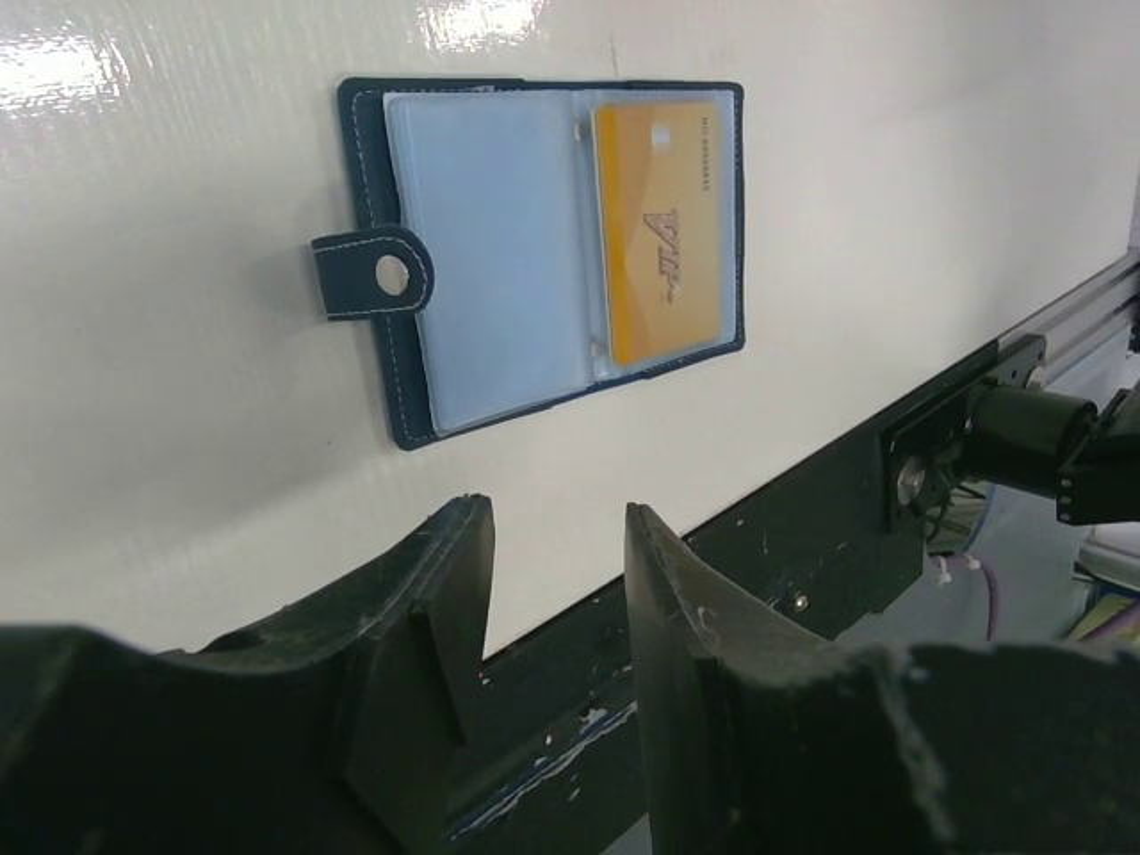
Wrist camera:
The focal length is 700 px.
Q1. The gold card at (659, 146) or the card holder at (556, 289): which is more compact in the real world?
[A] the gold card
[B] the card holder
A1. [A] the gold card

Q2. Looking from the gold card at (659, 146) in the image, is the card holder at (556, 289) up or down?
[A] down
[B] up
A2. [A] down

